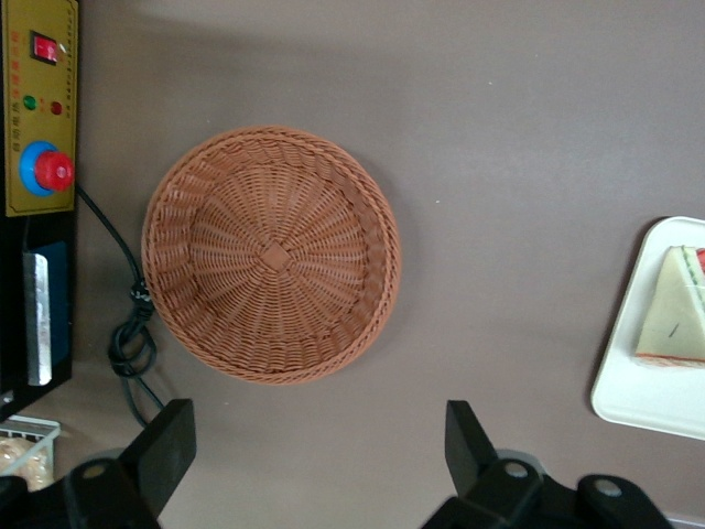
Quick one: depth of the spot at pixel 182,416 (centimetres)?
Maybe 13.8 centimetres.
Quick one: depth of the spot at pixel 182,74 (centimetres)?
Maybe 49.2 centimetres.
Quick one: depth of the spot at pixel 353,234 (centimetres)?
Maybe 50.1 centimetres.
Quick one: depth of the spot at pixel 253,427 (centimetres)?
Maybe 58.5 centimetres.
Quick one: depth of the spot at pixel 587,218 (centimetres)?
Maybe 49.8 centimetres.
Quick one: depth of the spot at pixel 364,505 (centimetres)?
Maybe 60.2 centimetres.
